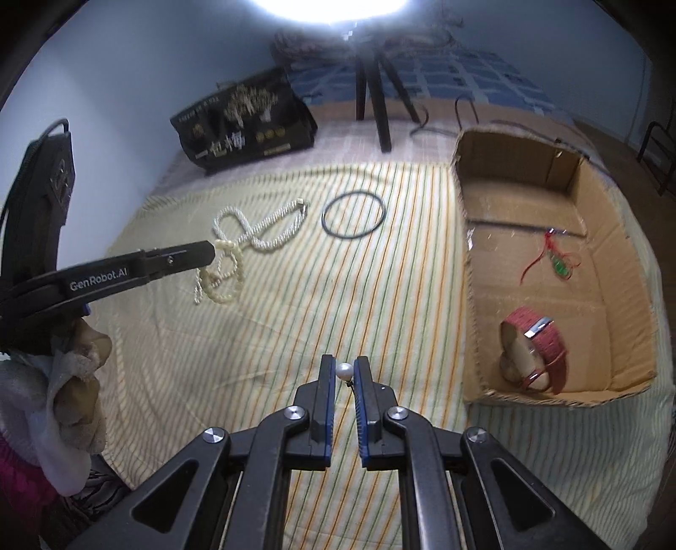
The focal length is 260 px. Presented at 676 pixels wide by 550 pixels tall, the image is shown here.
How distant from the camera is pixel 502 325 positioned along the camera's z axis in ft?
0.491

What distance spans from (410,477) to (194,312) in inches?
11.19

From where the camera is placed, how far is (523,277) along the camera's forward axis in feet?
0.621

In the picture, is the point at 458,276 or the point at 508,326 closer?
the point at 508,326

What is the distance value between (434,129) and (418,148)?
71mm

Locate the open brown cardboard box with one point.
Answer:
(473,296)

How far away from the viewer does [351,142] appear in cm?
35.4

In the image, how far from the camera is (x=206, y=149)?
0.371 m

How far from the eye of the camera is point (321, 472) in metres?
0.164

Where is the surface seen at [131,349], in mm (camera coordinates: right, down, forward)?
(-287, 77, 268)

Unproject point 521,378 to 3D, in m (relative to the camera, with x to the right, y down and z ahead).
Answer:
(0.133, 0.061, 0.148)

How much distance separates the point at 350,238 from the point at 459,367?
159 millimetres

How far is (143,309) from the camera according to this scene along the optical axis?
0.294m

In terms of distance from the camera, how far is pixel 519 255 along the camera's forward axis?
199mm

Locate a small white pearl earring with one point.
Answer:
(343, 371)

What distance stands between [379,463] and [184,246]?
0.162 metres

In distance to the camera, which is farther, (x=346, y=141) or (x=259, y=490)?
(x=346, y=141)

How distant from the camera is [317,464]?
0.061 meters

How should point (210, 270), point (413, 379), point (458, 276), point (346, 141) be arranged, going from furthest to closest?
point (346, 141) > point (210, 270) > point (458, 276) > point (413, 379)
